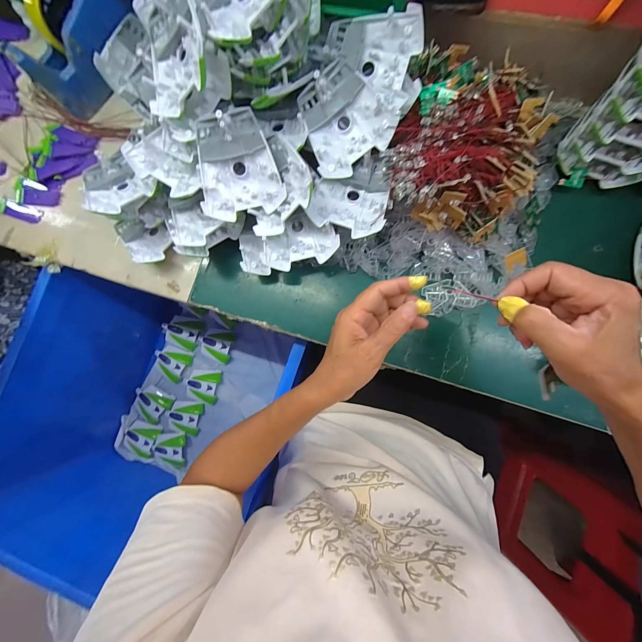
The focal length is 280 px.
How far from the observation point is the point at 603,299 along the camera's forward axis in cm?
18.5

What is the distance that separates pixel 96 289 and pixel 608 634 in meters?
1.264

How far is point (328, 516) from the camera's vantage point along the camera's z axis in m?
0.260

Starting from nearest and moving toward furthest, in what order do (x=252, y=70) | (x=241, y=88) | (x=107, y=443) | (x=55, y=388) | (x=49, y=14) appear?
(x=252, y=70) → (x=241, y=88) → (x=49, y=14) → (x=55, y=388) → (x=107, y=443)

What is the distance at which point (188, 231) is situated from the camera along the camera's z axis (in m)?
0.372

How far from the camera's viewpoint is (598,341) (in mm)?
181

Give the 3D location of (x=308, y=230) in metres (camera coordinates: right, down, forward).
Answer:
(-0.017, -0.119, 0.367)

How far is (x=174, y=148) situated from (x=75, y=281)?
0.390 metres

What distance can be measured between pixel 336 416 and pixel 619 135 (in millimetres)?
513

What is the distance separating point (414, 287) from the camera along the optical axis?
0.836 feet

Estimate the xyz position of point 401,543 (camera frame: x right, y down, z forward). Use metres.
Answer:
(0.076, 0.210, 0.260)

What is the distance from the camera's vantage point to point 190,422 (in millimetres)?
766

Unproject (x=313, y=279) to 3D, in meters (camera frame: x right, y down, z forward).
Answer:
(-0.011, -0.061, 0.408)

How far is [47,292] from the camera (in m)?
0.494

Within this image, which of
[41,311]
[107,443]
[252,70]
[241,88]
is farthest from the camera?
[107,443]

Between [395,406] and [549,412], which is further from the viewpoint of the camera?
[395,406]

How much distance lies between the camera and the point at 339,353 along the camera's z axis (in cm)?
25.1

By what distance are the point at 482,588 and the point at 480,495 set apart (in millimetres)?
220

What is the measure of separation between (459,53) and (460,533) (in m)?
0.539

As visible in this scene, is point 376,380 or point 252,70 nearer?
point 252,70

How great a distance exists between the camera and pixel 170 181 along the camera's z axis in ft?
1.126

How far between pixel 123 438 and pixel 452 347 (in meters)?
0.884

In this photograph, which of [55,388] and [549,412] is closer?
[549,412]
